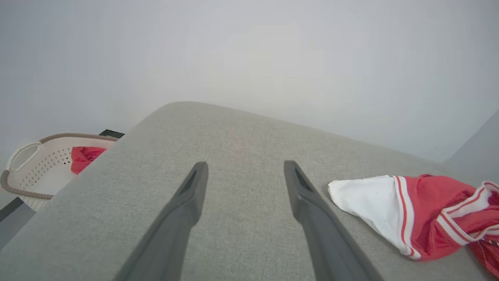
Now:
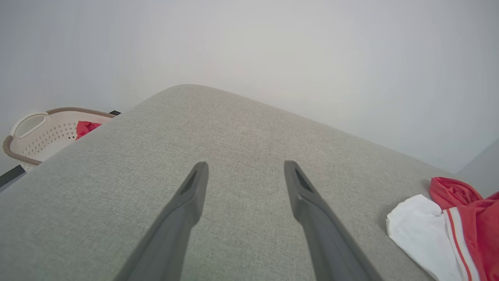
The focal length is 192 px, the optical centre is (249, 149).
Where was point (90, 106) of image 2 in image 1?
[82, 127]
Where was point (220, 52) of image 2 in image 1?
[206, 65]
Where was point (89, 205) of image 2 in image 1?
[97, 248]
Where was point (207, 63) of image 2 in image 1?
[195, 76]
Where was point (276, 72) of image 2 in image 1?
[264, 80]
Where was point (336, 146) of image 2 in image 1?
[327, 153]
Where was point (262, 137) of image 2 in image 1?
[255, 154]
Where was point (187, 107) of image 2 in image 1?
[180, 130]
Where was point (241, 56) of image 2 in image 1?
[228, 67]
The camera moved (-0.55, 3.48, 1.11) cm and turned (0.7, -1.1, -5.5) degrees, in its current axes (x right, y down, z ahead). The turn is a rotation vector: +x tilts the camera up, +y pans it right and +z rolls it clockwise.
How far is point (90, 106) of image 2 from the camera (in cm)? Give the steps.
Same point in image 1: (82, 127)
Lens distortion: too large to triangulate
Depth by eye ≈ 82.3 cm
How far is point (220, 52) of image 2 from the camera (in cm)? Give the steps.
Same point in image 1: (206, 65)
Lens distortion: small
With the camera's turn undone = (206, 65) rotated by (-0.7, 1.1, 5.5) degrees = (218, 65)
Shift in y = 65 - 52 = 13 px
Pixels from centre = 65 - 149 = -84 px
Depth = (focal length * move down - pixels from centre * move ahead) / shift = (192 * 3.48 - (-84) * 1.11) / 13 = (668.16 - (-93.24)) / 13 = 761.4 / 13 = 58.6 cm
